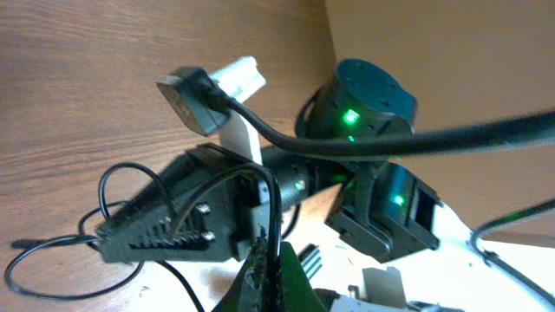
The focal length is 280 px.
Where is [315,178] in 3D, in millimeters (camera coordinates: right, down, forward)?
(31, 18, 236)

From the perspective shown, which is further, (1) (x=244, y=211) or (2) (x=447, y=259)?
(2) (x=447, y=259)

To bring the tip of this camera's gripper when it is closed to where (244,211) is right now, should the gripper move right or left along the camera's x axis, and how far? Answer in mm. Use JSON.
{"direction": "left", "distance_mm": 22}

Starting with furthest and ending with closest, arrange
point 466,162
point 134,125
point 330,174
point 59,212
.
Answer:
point 466,162
point 134,125
point 59,212
point 330,174

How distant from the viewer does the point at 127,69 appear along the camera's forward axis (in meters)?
0.40

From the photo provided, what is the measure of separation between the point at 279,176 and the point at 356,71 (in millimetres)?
94

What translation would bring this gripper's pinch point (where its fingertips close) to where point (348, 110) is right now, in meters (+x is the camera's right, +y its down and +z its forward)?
(0.046, -0.064, 0.088)

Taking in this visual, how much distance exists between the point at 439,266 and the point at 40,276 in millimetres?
404

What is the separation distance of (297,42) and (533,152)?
0.64 m

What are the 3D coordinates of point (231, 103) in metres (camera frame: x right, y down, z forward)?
(-0.028, -0.032, 0.170)

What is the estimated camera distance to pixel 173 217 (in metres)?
0.17

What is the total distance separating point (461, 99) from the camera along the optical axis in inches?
29.26

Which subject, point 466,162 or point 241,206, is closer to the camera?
point 241,206

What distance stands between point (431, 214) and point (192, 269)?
14.32 inches

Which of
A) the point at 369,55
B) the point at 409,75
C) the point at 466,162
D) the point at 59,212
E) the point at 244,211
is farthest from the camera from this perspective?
the point at 369,55

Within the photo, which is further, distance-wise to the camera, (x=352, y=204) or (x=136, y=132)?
(x=136, y=132)

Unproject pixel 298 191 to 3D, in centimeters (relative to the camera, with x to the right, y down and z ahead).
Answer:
(1.6, 2.8, 22.7)

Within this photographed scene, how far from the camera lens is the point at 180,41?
46.9 centimetres

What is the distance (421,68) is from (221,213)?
80.0cm

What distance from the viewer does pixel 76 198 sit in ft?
1.10

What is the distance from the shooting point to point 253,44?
61.3 cm

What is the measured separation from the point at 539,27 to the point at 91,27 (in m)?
0.88

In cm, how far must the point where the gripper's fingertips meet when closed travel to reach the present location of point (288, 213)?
57.0

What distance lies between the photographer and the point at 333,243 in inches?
31.69

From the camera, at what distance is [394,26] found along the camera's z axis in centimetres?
80.6

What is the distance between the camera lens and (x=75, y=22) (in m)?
0.35

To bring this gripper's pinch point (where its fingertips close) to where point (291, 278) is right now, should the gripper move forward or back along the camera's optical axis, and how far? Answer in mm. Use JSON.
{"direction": "back", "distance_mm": 27}
